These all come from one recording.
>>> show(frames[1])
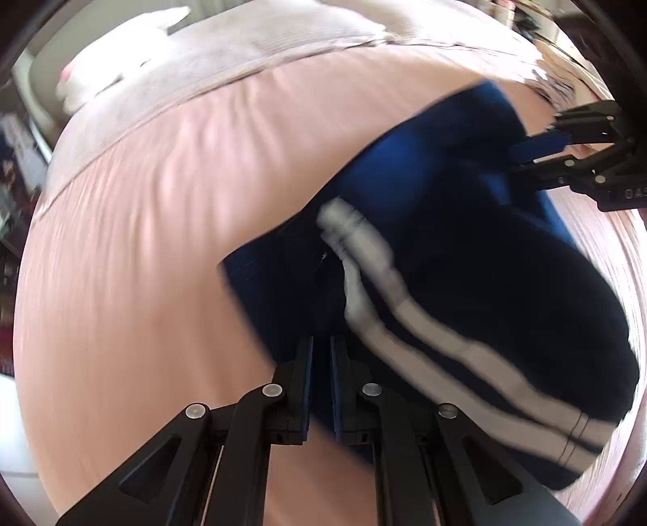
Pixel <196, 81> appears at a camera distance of 34.0 cm.
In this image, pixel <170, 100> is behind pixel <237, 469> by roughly 28.8 cm.
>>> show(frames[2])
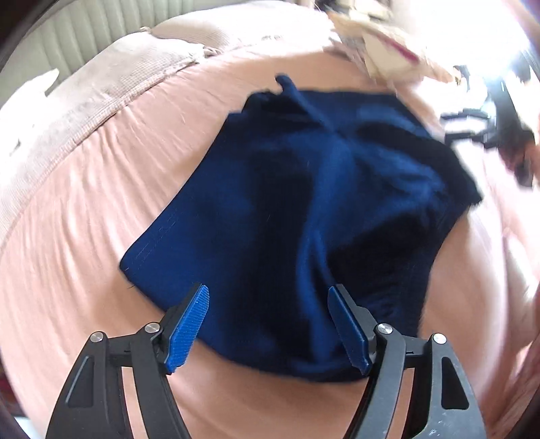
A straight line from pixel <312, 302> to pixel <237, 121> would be 22.7 cm long.
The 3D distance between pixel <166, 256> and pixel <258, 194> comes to 10.9 cm.
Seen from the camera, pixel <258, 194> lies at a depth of 19.8 cm.
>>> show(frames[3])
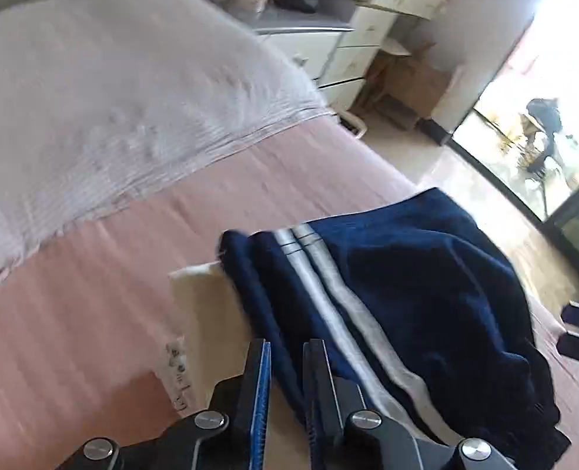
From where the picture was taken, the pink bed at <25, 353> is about 20.9 cm away.
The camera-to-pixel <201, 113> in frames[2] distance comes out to 26.7 cm.
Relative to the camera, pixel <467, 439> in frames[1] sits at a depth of 5.6 cm.
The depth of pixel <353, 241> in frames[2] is 16.5 cm.
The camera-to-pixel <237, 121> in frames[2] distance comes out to 24.0 cm.
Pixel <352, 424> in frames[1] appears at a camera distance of 6.7 cm.
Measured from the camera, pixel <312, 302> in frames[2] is 14.6 cm away.
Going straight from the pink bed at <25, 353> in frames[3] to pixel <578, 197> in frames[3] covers 243.8 cm.
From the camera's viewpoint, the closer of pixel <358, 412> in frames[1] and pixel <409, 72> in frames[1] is pixel <358, 412> in frames[1].
